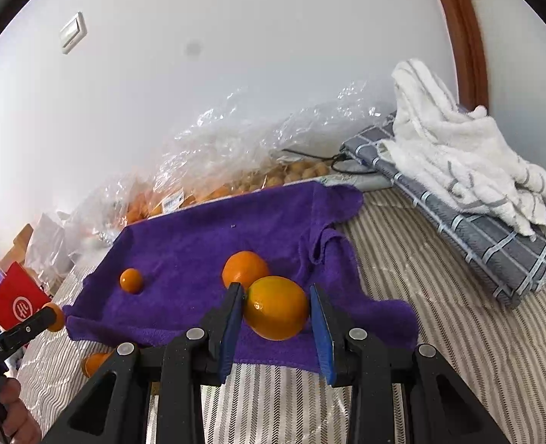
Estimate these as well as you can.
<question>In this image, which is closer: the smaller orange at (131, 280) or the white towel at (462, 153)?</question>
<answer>The white towel</answer>
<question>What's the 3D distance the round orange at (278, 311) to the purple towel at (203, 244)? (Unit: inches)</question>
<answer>8.7 in</answer>
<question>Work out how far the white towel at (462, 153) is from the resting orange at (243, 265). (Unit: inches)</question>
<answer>9.3 in</answer>
